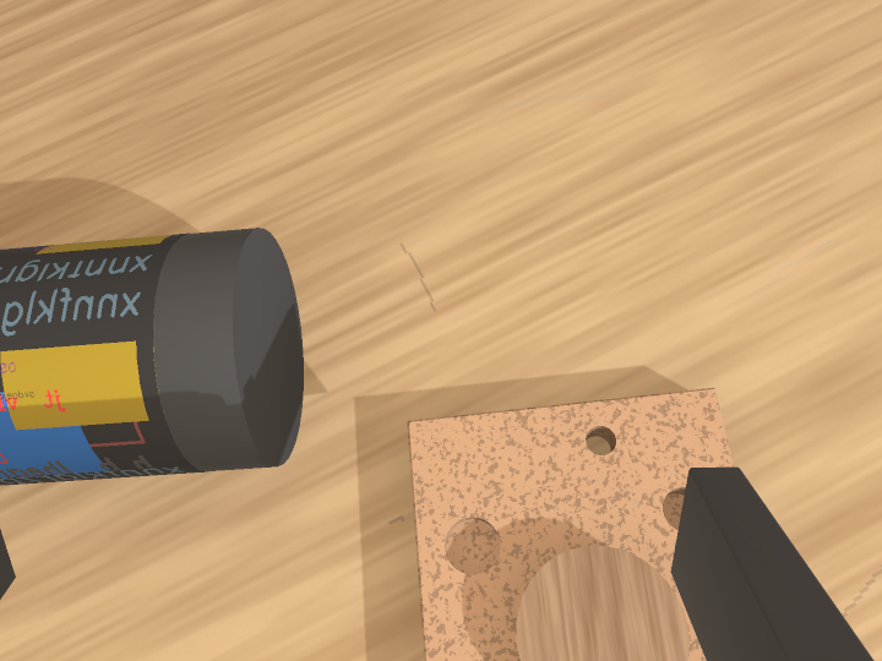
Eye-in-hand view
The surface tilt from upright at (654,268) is 90°.
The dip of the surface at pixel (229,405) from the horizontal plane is 47°.
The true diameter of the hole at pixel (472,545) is 0.5 in.
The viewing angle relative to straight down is 22°.
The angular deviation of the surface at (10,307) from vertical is 88°.
